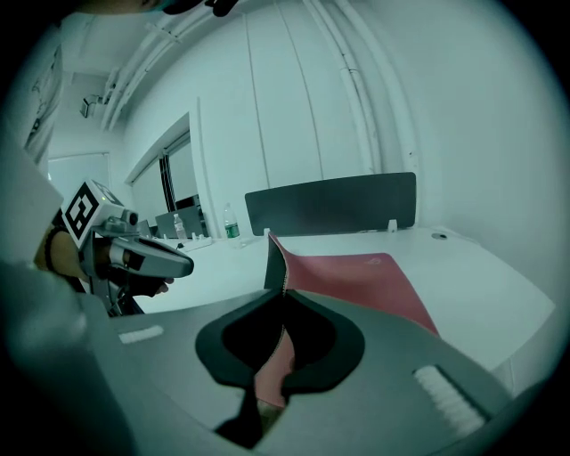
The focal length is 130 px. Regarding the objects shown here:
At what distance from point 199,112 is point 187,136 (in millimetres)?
407

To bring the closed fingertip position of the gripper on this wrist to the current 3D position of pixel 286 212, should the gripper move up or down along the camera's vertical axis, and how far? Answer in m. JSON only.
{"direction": "up", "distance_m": 0.112}

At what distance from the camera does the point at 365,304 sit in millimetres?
226

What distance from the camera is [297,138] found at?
0.631m

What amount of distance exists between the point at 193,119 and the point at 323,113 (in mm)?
924

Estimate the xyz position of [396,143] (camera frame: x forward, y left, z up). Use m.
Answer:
(0.484, -0.541, 0.394)

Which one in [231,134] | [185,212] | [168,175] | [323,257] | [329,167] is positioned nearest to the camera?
[323,257]

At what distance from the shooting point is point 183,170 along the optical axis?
3.716 feet

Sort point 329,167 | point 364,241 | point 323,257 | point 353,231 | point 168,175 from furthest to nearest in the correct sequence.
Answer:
point 168,175 → point 329,167 → point 353,231 → point 364,241 → point 323,257

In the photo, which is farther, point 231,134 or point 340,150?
point 231,134

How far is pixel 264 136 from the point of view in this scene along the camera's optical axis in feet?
2.204

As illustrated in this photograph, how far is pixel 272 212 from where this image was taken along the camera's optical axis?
0.658m

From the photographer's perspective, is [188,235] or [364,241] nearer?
[364,241]

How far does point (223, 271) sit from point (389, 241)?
0.628 meters

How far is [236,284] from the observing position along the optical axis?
0.368 meters

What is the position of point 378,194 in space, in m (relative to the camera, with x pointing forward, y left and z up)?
(0.484, -0.381, 0.124)

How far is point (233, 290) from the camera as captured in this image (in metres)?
0.341

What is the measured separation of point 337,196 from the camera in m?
0.543

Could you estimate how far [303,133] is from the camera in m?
0.613

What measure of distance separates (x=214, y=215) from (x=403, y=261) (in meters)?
1.068

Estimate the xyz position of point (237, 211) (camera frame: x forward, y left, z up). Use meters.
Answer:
(0.853, 0.316, 0.087)

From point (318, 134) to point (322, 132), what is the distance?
0.086ft

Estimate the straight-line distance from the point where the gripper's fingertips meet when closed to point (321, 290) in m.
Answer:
0.217

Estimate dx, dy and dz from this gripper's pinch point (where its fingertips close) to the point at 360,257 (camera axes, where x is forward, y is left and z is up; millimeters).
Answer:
(281, -244, -52)

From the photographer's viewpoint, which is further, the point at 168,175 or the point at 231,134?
the point at 168,175

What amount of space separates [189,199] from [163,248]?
4.454ft

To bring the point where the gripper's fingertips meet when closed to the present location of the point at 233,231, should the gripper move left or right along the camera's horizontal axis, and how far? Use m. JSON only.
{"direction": "left", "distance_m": 0.233}
